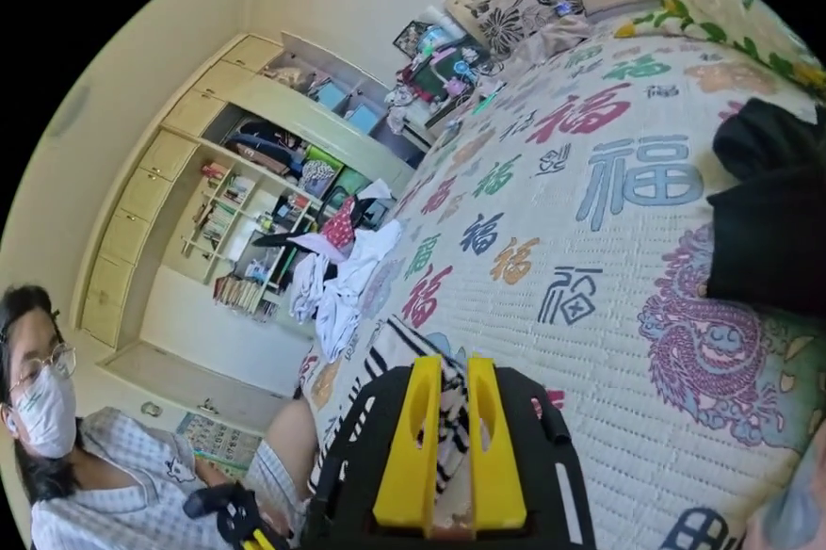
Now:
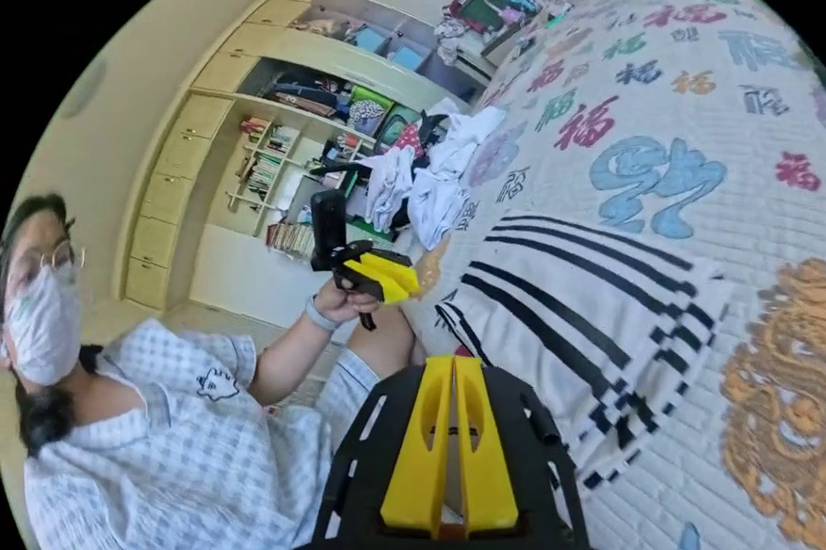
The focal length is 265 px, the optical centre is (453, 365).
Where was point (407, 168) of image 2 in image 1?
[320, 278]
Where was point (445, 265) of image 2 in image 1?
[336, 385]
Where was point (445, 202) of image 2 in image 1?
[342, 324]
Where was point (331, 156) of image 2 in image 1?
[281, 213]
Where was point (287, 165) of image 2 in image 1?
[241, 216]
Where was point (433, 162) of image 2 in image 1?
[339, 277]
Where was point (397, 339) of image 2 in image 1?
[306, 436]
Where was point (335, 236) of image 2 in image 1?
moved
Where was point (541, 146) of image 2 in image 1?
[398, 302]
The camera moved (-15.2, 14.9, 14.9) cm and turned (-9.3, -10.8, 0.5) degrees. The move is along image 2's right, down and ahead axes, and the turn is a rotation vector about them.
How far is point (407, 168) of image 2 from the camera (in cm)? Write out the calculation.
Same point in image 1: (320, 278)
Lens distortion: too large to triangulate
Depth by eye ≈ 61.1 cm
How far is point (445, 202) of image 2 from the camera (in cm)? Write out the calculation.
Same point in image 1: (342, 324)
Lens distortion: too large to triangulate
Depth by eye ≈ 52.4 cm
